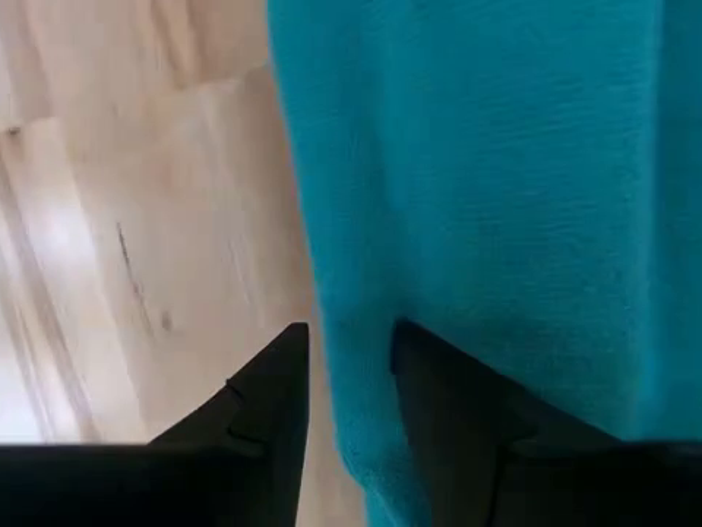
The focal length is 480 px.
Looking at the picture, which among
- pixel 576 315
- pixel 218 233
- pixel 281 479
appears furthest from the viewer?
pixel 218 233

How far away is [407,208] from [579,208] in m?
0.037

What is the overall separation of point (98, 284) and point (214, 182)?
60mm

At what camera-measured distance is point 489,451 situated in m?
0.064

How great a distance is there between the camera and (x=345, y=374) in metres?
0.128

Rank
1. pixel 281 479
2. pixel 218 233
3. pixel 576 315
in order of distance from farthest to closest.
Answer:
pixel 218 233
pixel 576 315
pixel 281 479

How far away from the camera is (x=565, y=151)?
0.102 meters

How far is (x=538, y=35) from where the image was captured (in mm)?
98

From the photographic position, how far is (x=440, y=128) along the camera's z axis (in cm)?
10.8

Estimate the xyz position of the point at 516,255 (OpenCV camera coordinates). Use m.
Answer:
(0.037, -0.002, 0.110)

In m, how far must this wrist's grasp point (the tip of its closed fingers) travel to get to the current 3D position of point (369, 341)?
0.015

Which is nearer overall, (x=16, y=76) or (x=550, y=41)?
(x=550, y=41)

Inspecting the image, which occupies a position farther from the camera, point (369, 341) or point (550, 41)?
point (369, 341)

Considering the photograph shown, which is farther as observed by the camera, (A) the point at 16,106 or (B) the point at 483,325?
(A) the point at 16,106

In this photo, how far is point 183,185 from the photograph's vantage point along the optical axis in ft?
0.440

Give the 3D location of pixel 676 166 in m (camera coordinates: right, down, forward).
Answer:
(0.064, -0.019, 0.099)

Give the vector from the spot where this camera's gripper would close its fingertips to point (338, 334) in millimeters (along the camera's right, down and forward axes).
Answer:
(-5, 0, 16)

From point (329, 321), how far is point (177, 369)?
0.202 ft

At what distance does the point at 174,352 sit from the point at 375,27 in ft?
0.370

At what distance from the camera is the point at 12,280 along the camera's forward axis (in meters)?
0.165

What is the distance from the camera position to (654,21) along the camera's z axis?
93 millimetres

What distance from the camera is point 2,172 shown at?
0.504ft

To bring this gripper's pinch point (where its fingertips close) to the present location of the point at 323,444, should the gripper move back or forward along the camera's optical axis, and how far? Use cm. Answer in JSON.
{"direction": "forward", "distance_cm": 3.2}

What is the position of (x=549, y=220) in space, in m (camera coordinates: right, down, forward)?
(0.043, -0.009, 0.106)

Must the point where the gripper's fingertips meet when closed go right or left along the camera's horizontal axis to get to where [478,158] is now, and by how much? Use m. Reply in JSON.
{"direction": "right", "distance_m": 0.027}

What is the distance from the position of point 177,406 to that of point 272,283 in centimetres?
6.1

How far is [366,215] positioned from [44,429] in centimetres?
16.3
